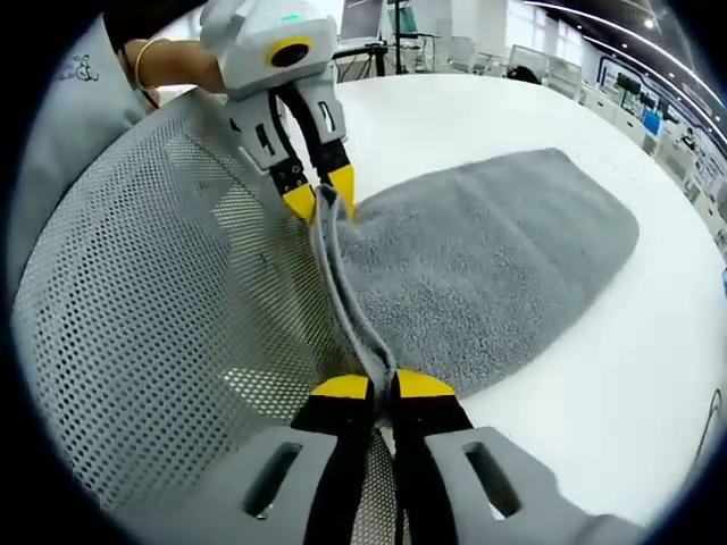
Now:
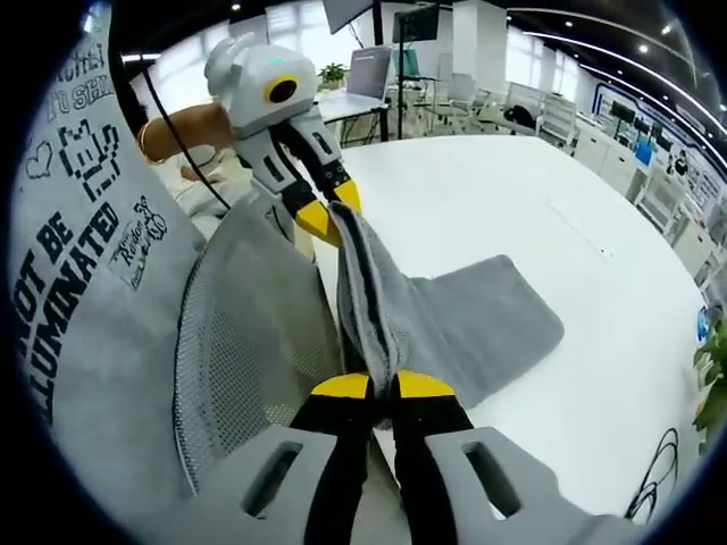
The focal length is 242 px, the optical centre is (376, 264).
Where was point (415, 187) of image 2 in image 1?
[418, 102]
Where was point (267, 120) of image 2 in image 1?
moved
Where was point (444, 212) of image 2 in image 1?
[455, 119]
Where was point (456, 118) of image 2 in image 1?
hidden
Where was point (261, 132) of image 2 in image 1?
moved
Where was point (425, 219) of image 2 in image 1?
[433, 123]
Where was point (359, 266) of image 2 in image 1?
moved
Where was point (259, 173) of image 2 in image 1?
moved
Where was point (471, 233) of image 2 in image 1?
[491, 137]
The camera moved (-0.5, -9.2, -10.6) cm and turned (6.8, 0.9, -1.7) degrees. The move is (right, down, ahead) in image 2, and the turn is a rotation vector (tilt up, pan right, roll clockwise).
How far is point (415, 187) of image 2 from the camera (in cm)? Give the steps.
In image 1: (418, 102)
Lens distortion: too large to triangulate
Depth by eye ≈ 53.9 cm
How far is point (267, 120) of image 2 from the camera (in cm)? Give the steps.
In image 1: it moved, so can't triangulate
Depth by eye ≈ 15.4 cm
